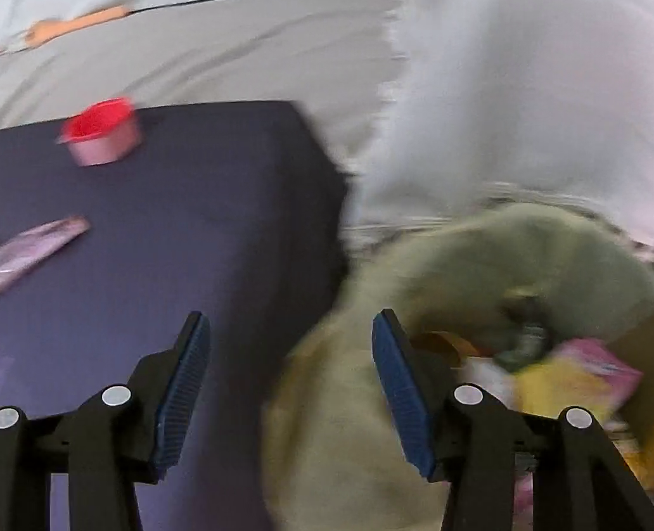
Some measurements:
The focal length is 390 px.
What is the Euclidean distance between the surface at (x=460, y=45) and the surface at (x=198, y=231)? Report lengths in centimetres. Answer in JSON.
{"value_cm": 20.0}
Compute the depth of the surface at (x=365, y=273) in camera coordinates. Report lengths in centimetres. Answer in JSON.
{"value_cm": 20.3}
Who's closer to the camera, the surface at (x=416, y=109) or the surface at (x=254, y=137)? Answer in JSON.
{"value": "surface at (x=416, y=109)"}
Give me the depth of the surface at (x=46, y=242). Report lengths in centimetres. Answer in JSON.
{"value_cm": 21.8}
Checking: how far is the surface at (x=154, y=193) from my camera right now? Report lengths in centimetres. Answer in JSON.
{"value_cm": 25.8}
How far is the surface at (x=365, y=273) from the surface at (x=154, y=193)? Report lengths in centimetres. Answer in JSON.
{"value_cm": 16.4}
